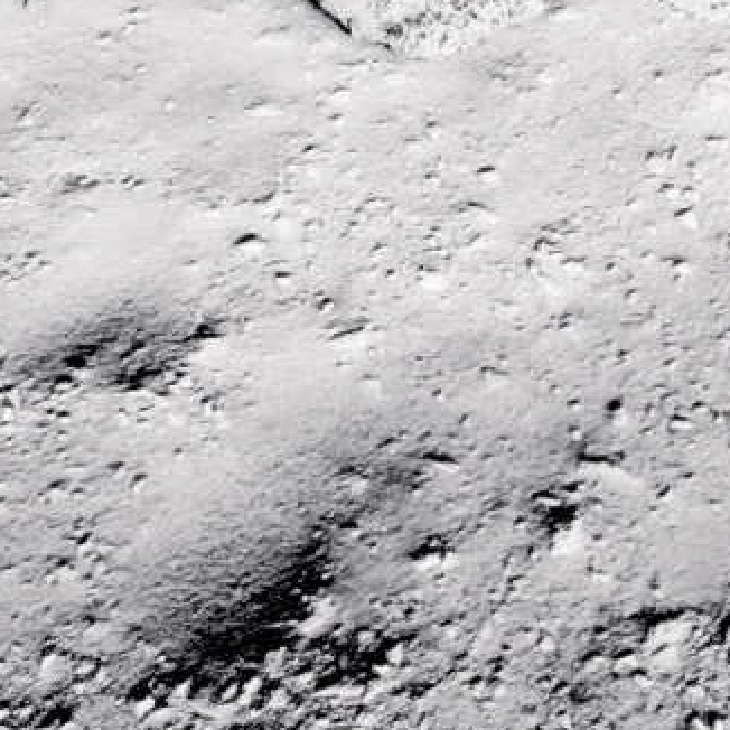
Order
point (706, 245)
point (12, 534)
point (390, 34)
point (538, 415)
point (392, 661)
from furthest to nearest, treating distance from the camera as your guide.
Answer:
1. point (390, 34)
2. point (706, 245)
3. point (538, 415)
4. point (12, 534)
5. point (392, 661)

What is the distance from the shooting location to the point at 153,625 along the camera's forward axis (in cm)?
180

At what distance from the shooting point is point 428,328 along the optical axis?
247cm

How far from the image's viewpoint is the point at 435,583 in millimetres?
1850

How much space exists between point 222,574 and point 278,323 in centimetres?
91

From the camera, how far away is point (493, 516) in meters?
1.98

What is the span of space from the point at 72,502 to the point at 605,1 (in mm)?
2936

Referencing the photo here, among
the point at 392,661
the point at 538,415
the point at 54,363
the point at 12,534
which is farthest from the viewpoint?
the point at 54,363

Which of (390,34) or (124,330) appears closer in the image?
(124,330)

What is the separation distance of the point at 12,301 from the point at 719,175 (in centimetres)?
263

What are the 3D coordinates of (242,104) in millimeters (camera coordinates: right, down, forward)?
(-488, -1010, 3074)

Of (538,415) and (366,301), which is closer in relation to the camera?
(538,415)

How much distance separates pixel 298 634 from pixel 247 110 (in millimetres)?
2138

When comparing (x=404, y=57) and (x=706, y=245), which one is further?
(x=404, y=57)

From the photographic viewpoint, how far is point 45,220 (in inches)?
107

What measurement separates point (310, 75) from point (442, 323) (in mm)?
1342

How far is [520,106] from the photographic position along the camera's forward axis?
3.08m

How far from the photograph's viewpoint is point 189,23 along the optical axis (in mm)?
3352

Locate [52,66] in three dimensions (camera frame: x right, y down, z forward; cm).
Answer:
(-128, -119, 318)

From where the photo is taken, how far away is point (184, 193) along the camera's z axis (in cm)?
280

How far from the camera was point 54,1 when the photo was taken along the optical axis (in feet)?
11.2

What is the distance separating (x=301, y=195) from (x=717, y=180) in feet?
5.20

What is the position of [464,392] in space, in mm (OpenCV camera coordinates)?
(318, 105, 2294)
